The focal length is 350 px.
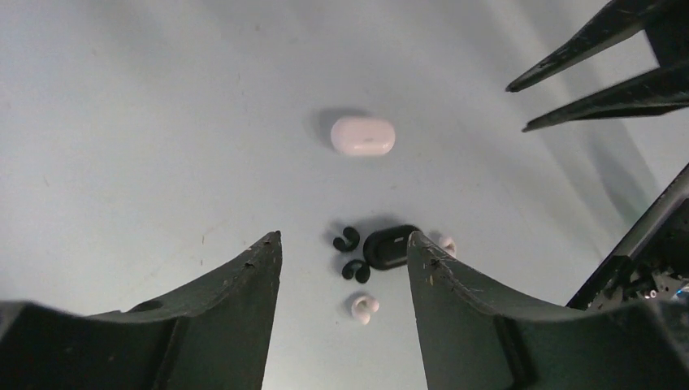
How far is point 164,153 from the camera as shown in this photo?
30.6 centimetres

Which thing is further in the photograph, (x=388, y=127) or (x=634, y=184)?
(x=634, y=184)

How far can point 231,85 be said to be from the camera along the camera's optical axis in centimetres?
33.3

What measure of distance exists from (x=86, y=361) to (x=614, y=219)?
1.916 feet

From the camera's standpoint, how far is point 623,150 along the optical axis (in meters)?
0.497

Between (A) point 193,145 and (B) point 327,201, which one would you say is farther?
(B) point 327,201

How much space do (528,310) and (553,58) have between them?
0.563 ft

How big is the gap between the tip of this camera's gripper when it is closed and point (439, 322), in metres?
0.062

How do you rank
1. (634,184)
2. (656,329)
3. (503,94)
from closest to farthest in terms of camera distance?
(656,329) → (503,94) → (634,184)

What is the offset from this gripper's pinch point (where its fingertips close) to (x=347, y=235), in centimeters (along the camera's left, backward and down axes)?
(-0.2, -19.2, 2.0)

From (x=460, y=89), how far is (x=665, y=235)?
0.361m

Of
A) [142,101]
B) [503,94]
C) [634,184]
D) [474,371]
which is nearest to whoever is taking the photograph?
[474,371]

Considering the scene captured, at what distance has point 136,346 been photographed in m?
0.049

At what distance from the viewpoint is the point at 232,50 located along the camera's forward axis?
1.110 feet

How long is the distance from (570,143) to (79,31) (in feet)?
1.840

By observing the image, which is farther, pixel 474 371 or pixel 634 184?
pixel 634 184

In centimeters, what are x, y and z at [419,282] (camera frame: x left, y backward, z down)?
(-2.5, -12.0, 3.0)

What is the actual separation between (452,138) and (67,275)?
388 mm

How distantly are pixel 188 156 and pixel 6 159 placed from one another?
0.430 ft

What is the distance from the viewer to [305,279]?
32.9cm

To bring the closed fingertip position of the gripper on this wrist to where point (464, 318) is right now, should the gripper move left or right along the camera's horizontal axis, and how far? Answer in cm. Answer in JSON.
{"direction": "right", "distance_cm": 2.7}

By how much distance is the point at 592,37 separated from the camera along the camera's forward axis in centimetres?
17.4

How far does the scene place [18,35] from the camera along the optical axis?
11.21 inches

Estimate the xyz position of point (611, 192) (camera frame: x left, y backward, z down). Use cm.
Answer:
(-36.4, -47.7, -0.4)

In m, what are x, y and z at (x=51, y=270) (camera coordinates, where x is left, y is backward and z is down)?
(0.230, -0.269, 0.058)

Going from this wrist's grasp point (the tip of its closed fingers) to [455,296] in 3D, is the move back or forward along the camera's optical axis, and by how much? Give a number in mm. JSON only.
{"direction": "back", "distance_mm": 68}

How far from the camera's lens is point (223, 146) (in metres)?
0.323
